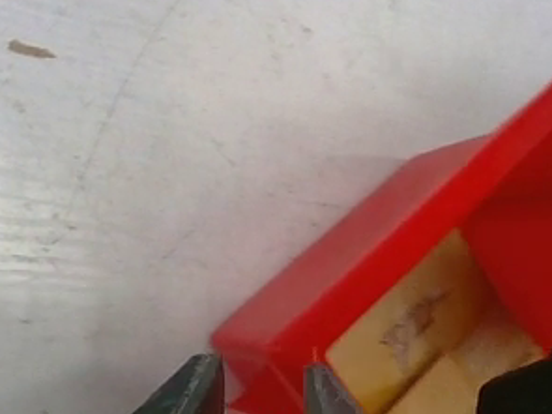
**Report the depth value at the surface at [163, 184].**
22.8 centimeters.

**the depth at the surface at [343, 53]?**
26.1 centimeters.

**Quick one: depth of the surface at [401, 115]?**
26.8 centimeters.

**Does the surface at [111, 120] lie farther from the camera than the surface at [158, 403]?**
Yes.

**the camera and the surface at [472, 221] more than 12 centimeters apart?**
Yes.

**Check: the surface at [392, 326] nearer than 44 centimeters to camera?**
Yes.

